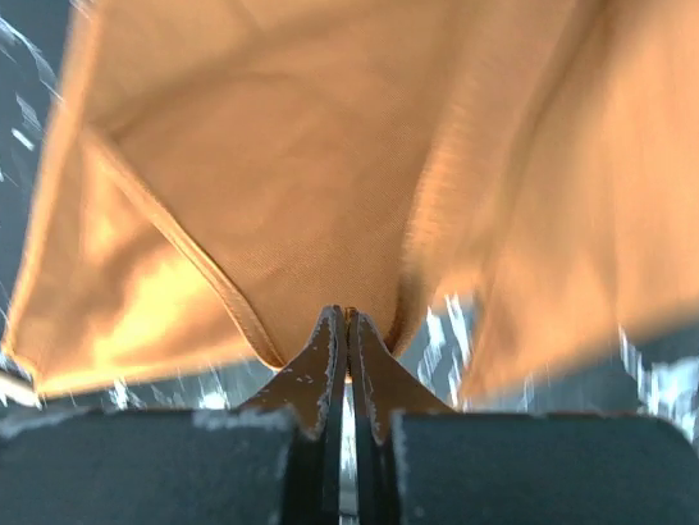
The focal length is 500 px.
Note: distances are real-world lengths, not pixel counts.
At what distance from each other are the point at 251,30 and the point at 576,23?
5.50 inches

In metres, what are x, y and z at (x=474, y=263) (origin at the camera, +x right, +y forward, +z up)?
(0.058, 0.231, 0.000)

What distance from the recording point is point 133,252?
0.960ft

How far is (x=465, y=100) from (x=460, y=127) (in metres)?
0.01

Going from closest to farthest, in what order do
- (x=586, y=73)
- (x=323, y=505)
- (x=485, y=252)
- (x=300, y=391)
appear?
(x=323, y=505), (x=300, y=391), (x=586, y=73), (x=485, y=252)

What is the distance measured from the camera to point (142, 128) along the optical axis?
0.861ft

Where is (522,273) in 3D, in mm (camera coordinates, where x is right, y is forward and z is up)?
(78, 223, -5)

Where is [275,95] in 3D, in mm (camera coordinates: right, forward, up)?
(-35, 235, 79)

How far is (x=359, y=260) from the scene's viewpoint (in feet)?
0.81

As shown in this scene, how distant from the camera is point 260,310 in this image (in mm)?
271

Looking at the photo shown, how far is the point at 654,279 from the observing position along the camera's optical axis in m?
0.21

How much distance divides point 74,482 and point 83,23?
286 mm

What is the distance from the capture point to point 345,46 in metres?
0.22

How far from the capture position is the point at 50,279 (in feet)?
1.05

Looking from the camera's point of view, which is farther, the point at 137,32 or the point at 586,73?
the point at 137,32

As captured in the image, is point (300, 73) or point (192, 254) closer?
point (300, 73)

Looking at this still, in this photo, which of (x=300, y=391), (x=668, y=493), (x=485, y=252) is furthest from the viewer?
(x=485, y=252)

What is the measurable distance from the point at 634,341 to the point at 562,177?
8.6 cm

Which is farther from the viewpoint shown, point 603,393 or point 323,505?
point 603,393

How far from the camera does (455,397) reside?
0.27m

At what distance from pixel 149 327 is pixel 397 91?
20.4cm

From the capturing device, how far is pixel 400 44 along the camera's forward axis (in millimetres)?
213

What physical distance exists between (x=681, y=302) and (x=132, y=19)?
0.945 feet
